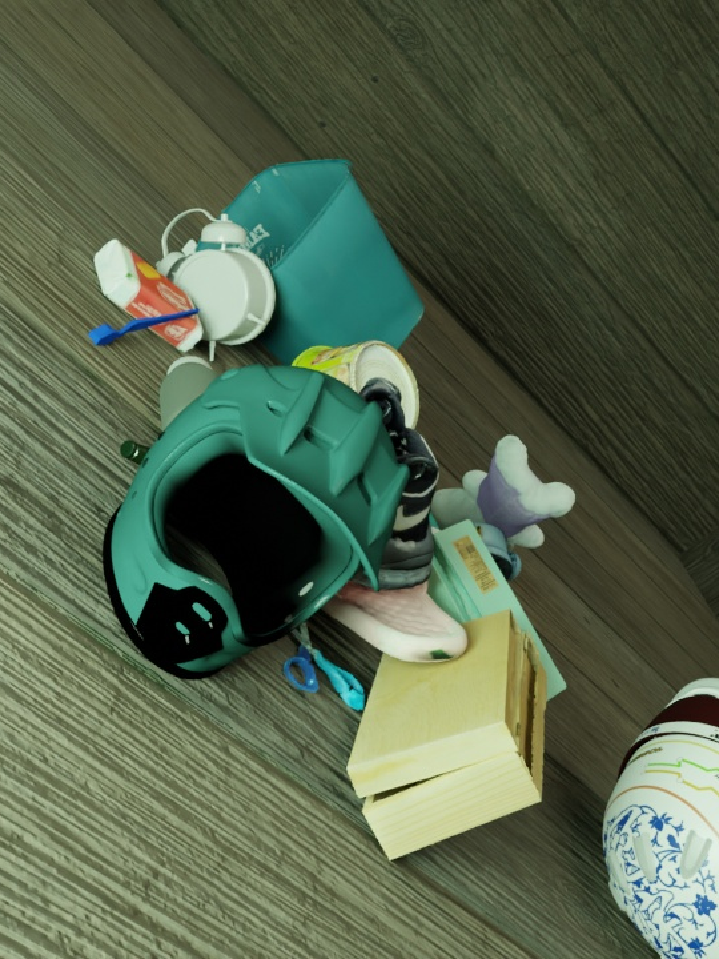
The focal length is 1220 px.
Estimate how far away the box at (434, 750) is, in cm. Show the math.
Endpoints: (349, 773), (547, 695)
Actual size: about 16.9 cm
Size in the image = sqrt((547 - 349)^2 + (773 - 695)^2) = 213 px
Depth = focal length * actual size / size in the image = 1220 * 16.9 / 213 = 96.8 cm
